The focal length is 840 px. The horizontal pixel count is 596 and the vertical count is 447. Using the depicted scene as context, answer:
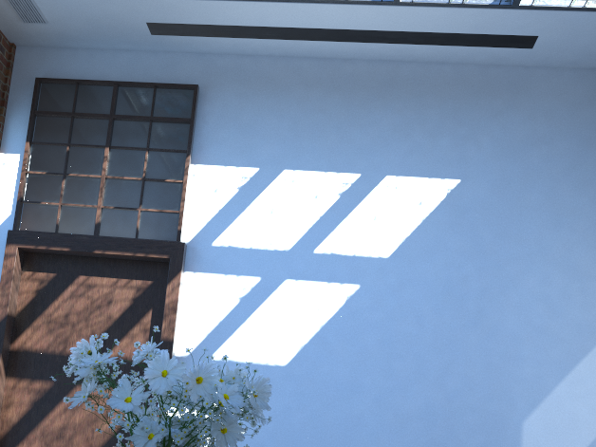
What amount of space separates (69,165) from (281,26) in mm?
1939

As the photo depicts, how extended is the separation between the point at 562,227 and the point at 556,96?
3.31 ft

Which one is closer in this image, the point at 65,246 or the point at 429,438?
the point at 429,438

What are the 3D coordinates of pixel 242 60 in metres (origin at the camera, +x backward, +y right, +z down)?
(-6.76, -0.44, -1.28)

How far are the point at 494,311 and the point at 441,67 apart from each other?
1.92 m

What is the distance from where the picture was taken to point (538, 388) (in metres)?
5.98

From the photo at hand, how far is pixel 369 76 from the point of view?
21.9 ft

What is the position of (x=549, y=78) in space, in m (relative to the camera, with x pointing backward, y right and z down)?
(-6.60, 1.87, -1.07)

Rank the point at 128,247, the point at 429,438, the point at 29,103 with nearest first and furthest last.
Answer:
the point at 429,438
the point at 128,247
the point at 29,103

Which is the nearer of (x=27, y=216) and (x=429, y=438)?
(x=429, y=438)

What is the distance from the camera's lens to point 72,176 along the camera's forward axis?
651 cm

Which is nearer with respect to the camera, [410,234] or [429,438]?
[429,438]

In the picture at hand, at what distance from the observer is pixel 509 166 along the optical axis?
21.1ft

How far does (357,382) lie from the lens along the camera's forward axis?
6037mm

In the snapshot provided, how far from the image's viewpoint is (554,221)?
6299 millimetres

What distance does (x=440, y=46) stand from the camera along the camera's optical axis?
253 inches

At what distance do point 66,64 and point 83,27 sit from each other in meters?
0.44

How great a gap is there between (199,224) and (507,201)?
228 cm

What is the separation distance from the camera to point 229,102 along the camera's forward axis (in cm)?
667

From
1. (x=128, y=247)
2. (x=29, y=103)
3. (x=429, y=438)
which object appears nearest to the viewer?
(x=429, y=438)

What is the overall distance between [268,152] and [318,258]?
0.93 metres

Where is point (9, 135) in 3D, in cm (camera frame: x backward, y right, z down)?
(-668, -231, -71)

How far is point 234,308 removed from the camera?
20.4 ft
